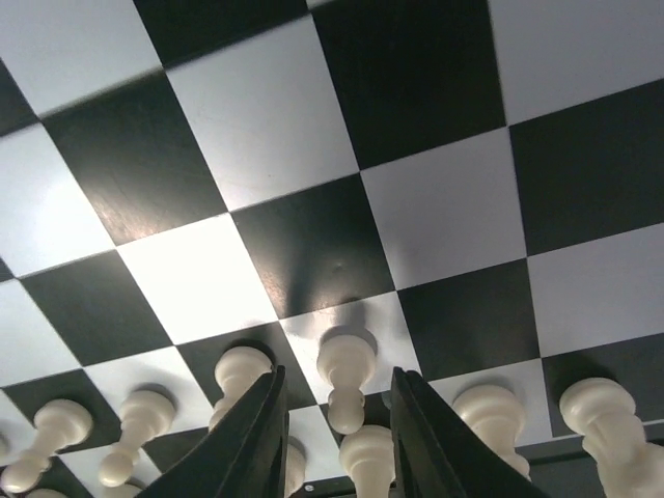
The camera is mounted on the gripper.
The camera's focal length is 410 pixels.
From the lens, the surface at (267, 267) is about 10 centimetres away.
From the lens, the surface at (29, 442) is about 14 centimetres away.
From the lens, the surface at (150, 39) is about 8 centimetres away.
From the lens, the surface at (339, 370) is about 10 centimetres away.
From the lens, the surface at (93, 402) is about 13 centimetres away.
